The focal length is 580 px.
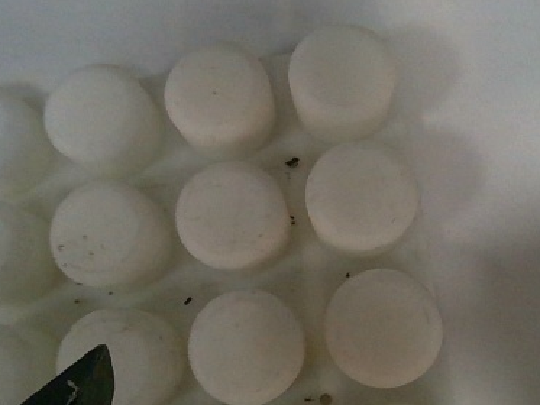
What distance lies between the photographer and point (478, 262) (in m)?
0.15

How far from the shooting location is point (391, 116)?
0.16 metres

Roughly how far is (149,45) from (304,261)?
0.08 m

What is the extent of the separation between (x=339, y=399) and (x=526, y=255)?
6.1 cm

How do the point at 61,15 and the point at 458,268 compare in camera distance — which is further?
the point at 61,15

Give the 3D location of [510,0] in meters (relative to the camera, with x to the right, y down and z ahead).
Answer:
(0.068, -0.057, 0.163)

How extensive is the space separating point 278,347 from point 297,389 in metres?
0.02

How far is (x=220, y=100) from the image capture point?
0.489ft

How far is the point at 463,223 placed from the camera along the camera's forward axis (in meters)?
0.15

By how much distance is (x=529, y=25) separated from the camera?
6.32 inches

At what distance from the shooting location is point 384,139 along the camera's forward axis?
0.519 feet

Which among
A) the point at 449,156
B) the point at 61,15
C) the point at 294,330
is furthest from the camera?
the point at 61,15

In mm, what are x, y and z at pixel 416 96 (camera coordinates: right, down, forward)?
(41, -29, 160)

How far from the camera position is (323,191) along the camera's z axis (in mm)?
140

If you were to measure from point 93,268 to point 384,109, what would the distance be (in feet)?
0.27

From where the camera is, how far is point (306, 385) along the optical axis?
0.14 metres

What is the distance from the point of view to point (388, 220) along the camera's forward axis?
0.14 meters

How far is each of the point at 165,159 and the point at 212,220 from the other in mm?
31

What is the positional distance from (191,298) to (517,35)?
116 mm

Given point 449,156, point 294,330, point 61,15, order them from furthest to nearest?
point 61,15
point 449,156
point 294,330

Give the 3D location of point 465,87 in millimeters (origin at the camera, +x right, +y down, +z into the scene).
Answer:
(54, -32, 159)

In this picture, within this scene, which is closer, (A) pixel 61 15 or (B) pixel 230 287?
(B) pixel 230 287
